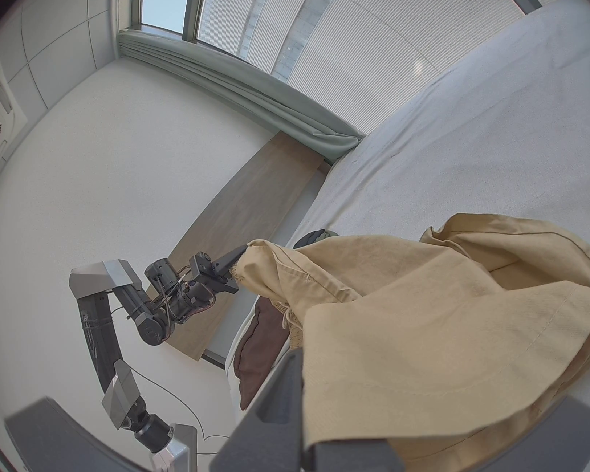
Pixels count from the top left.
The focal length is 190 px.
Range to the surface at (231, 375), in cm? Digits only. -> 56.7
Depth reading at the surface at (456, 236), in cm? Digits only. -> 14.1
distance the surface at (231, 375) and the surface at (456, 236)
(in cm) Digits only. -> 77.4
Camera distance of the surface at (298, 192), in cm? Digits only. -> 119.2
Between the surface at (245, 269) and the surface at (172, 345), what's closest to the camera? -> surface at (245, 269)
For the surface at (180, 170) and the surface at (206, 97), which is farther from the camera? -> surface at (206, 97)
